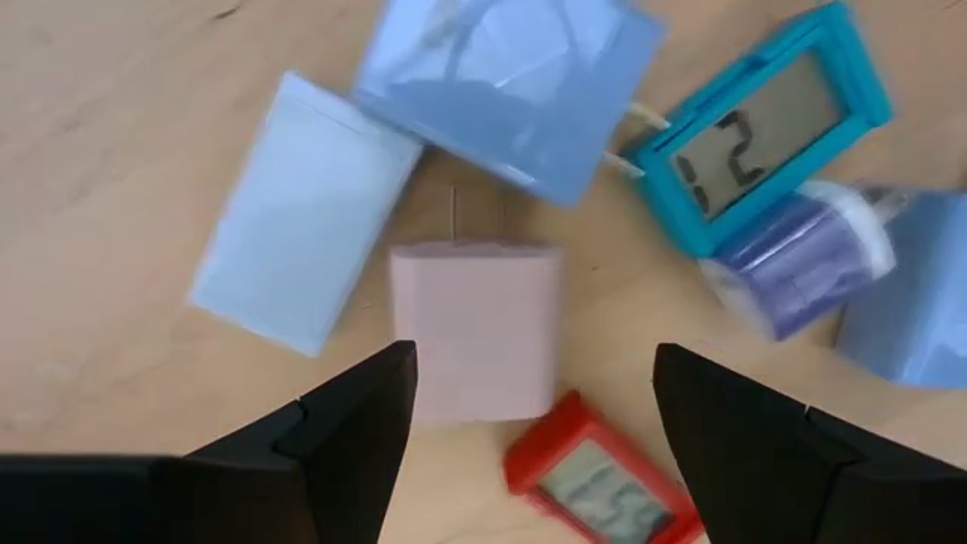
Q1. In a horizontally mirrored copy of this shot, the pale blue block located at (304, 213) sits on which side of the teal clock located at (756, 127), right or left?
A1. Right

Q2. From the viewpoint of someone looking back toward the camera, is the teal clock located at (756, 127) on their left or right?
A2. Left

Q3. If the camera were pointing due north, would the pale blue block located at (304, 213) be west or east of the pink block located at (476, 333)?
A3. West

